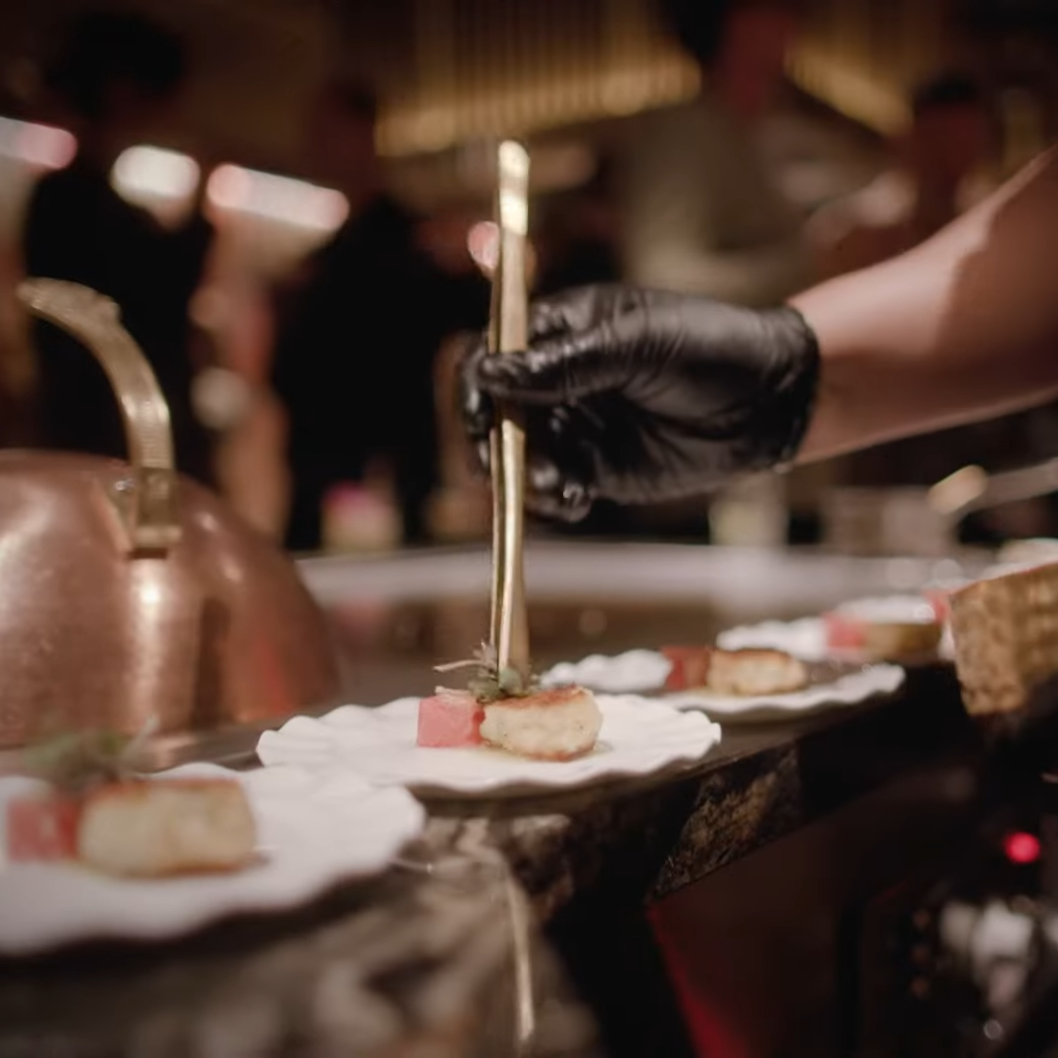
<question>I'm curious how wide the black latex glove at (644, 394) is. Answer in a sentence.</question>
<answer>Width-wise, the black latex glove at (644, 394) comes in at 9.3cm.</answer>
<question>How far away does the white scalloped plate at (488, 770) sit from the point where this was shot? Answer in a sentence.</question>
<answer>Along the camera's viewing axis, the white scalloped plate at (488, 770) is 45.2cm out.</answer>
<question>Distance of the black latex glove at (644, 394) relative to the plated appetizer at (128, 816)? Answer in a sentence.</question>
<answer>The distance separating the plated appetizer at (128, 816) and the black latex glove at (644, 394) is roughly 32.2cm.</answer>
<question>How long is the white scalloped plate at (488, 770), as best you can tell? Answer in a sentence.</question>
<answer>A ruler laid along the white scalloped plate at (488, 770) would read about 15.4cm.</answer>
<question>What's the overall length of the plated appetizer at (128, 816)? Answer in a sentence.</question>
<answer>Measured along its longest side, the plated appetizer at (128, 816) is about 6.2cm.</answer>
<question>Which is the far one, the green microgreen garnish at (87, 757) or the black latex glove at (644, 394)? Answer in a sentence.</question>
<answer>Of the green microgreen garnish at (87, 757) and the black latex glove at (644, 394), the camera is farther from the black latex glove.</answer>
